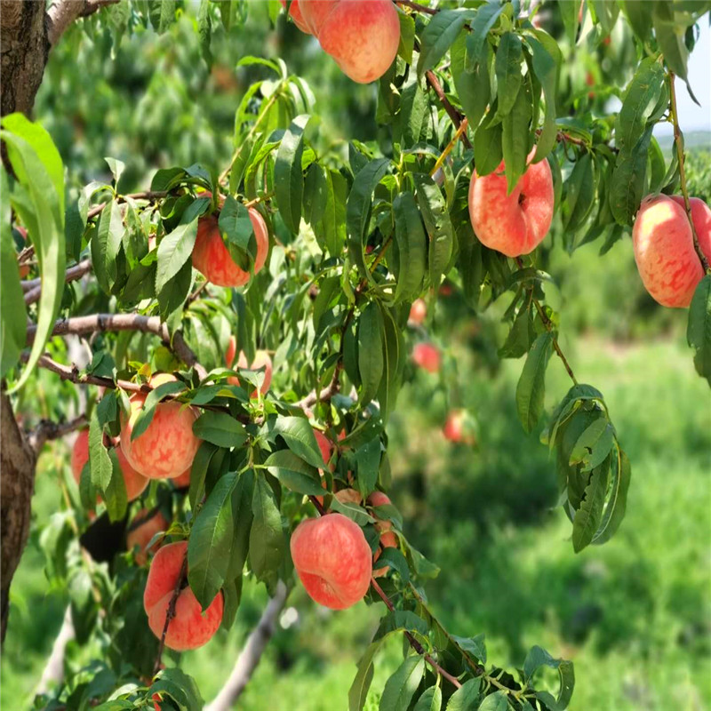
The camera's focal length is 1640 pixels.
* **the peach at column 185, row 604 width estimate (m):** 0.08
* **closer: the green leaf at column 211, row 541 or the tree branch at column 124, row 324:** green leaf
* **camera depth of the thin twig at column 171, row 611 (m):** 1.24
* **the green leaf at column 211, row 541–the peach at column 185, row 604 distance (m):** 0.14
